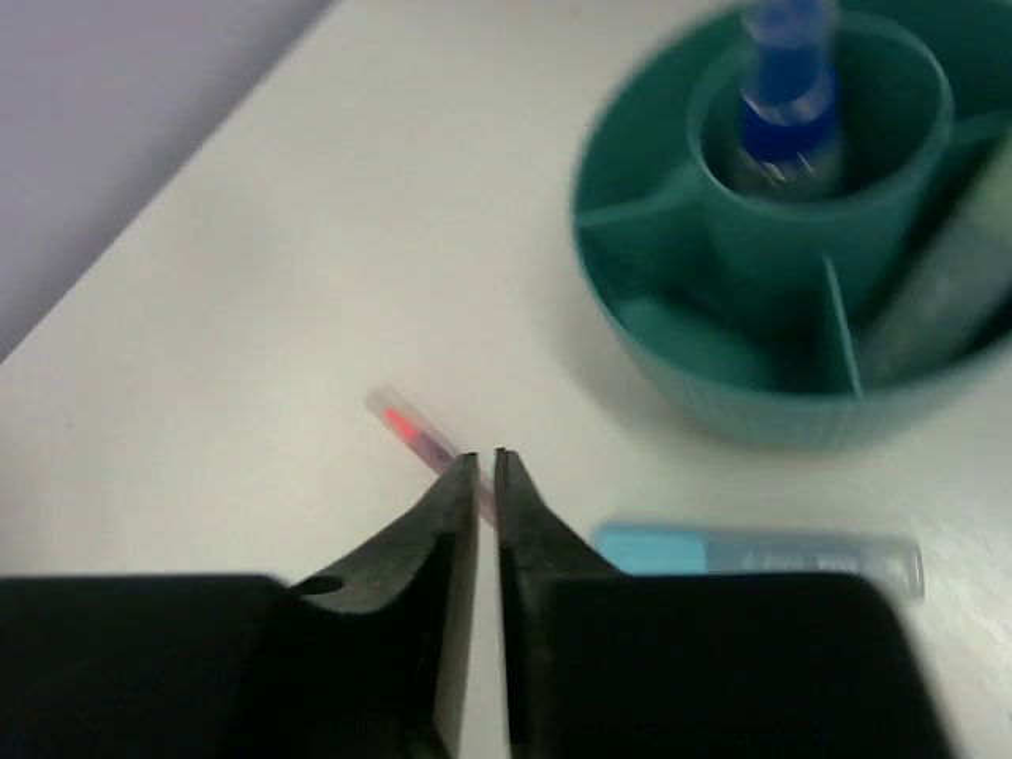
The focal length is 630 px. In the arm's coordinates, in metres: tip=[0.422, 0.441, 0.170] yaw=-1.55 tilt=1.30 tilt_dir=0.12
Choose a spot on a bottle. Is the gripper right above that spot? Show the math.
Bottle: pixel (788, 162)
Going straight down, the gripper lands at: (606, 543)
Offset right in the picture ≈ 0.083 m
Offset up in the picture ≈ 0.085 m
Picture right, in the arm's axes = (cos(yaw), sin(yaw)) = (cos(-1.55), sin(-1.55)) = (0.021, -1.000)
Picture up, in the arm's axes = (-sin(yaw), cos(yaw)) = (1.000, 0.021)
Move = offset right * picture right + offset up * picture up = 0.083 * (0.021, -1.000) + 0.085 * (1.000, 0.021) = (0.087, -0.081) m
Goal = tip + move = (0.422, 0.441) + (0.087, -0.081) = (0.509, 0.360) m
Length of the move = sqrt(0.087^2 + (-0.081)^2) = 0.119 m
Lined up (within 0.02 m)? 0.119 >= 0.02, so no
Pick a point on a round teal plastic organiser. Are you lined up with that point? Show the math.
Round teal plastic organiser: pixel (968, 35)
Going straight down, the gripper lands at: (606, 543)
Offset right in the picture ≈ 0.142 m
Offset up in the picture ≈ 0.127 m
Picture right, in the arm's axes = (cos(yaw), sin(yaw)) = (cos(-1.55), sin(-1.55)) = (0.021, -1.000)
Picture up, in the arm's axes = (-sin(yaw), cos(yaw)) = (1.000, 0.021)
Move = offset right * picture right + offset up * picture up = 0.142 * (0.021, -1.000) + 0.127 * (1.000, 0.021) = (0.130, -0.139) m
Goal = tip + move = (0.422, 0.441) + (0.130, -0.139) = (0.552, 0.302) m
Length of the move = sqrt(0.130^2 + (-0.139)^2) = 0.190 m
Lined up (within 0.02 m)? 0.190 >= 0.02, so no
